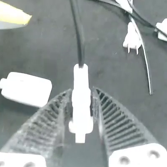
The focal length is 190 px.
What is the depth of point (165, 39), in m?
0.29
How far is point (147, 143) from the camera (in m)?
0.08
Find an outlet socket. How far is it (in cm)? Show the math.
Location: (26, 90)
Endpoints: (21, 103), (28, 74)
Span in pixels = sqrt((28 - 21)^2 + (103 - 74)^2) = 30 px
Actual span: about 3.5 cm
Distance = focal length * actual span / span in pixels = 190 * 3.5 / 30 = 22.2 cm
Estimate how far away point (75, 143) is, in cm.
22.0
